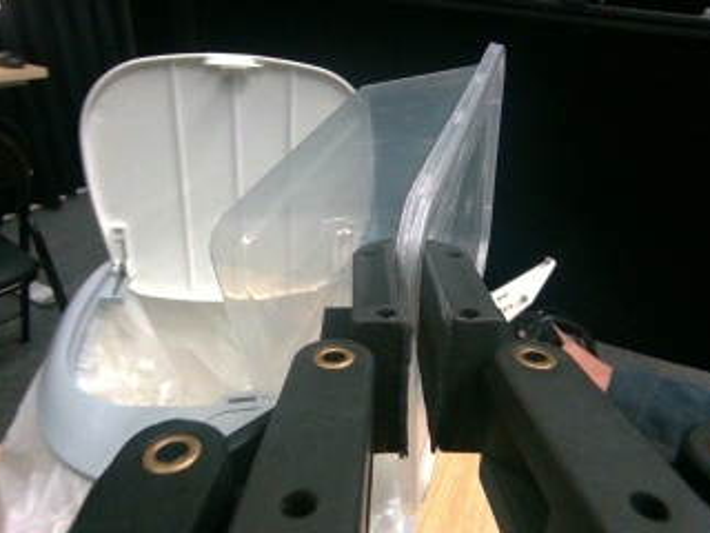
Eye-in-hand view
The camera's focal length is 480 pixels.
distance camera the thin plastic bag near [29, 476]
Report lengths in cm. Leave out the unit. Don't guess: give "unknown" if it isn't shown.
21

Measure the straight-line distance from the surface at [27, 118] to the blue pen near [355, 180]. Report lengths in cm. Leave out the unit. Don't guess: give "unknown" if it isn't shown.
unknown

